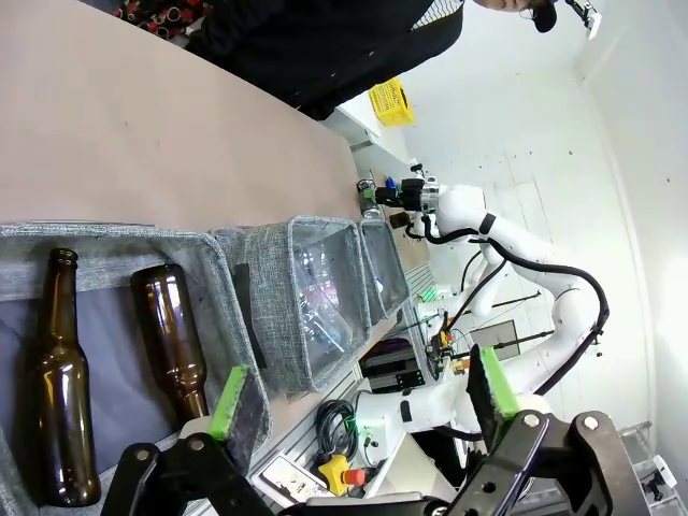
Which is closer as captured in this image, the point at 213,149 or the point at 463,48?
the point at 213,149

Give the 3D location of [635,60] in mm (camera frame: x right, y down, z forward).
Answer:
(1959, -1367, 1821)

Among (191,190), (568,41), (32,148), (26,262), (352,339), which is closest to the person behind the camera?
(26,262)

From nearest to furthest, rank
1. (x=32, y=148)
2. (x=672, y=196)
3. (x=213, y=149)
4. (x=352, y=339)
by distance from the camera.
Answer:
1. (x=32, y=148)
2. (x=213, y=149)
3. (x=352, y=339)
4. (x=672, y=196)

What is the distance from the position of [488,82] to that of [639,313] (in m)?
2.576

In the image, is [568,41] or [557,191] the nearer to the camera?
[568,41]

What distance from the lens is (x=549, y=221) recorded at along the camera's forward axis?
123.20 inches

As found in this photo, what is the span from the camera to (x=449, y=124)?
11.184 feet

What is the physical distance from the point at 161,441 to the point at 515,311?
11.335 ft

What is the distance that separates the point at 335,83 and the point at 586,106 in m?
3.112

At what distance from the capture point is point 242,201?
57.9cm

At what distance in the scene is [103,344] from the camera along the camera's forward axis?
30.1 centimetres

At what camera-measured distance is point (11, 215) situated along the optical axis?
23.9 cm

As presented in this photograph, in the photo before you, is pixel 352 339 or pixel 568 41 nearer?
pixel 352 339

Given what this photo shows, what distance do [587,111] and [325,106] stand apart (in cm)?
306.2

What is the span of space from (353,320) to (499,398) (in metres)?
0.614

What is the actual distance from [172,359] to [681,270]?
314.3cm

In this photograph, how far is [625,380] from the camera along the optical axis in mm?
2949

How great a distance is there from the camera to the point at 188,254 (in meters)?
0.388

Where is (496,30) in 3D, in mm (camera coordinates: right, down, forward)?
(1180, -1815, 2492)

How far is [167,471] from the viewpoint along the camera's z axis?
0.088 metres

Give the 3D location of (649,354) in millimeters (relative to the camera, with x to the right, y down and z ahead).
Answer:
(2870, 845, 2790)

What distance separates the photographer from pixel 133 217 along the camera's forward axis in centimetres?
37.5
